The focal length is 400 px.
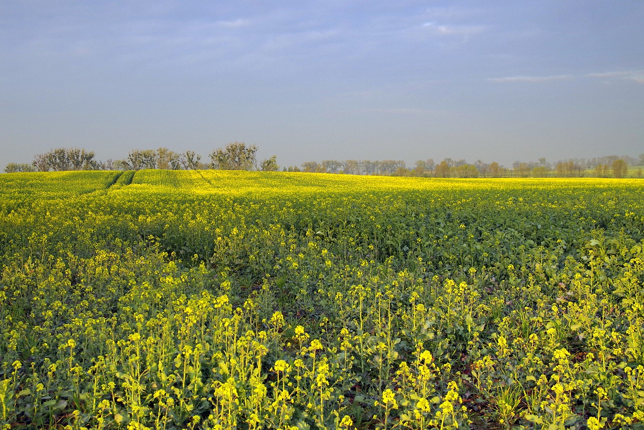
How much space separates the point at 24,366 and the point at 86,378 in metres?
1.27

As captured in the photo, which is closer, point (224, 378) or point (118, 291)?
point (224, 378)

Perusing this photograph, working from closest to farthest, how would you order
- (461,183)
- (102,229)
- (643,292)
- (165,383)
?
1. (165,383)
2. (643,292)
3. (102,229)
4. (461,183)

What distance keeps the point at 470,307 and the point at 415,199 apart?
11.2 meters

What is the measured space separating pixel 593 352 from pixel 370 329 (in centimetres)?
300

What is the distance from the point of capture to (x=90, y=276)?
753cm

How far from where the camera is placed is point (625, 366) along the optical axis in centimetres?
472

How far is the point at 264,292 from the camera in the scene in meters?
7.12

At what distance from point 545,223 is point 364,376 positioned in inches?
343

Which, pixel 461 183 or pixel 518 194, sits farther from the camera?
pixel 461 183

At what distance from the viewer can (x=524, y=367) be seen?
484 centimetres

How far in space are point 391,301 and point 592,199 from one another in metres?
13.7

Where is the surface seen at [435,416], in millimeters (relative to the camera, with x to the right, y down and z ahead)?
(1069, 1898, 3799)

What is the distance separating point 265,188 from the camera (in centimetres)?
3155

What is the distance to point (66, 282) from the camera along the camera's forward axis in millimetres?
6707

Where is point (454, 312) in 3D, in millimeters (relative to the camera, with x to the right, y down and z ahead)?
(1889, 1400, 5770)

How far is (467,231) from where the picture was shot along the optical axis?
10656 millimetres

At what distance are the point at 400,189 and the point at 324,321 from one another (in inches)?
820

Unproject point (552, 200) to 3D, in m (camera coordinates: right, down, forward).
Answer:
(9.54, -0.61, 16.67)

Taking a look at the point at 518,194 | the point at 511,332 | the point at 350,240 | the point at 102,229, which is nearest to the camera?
the point at 511,332

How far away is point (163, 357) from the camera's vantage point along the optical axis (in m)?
4.24

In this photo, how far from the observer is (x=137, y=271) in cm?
798
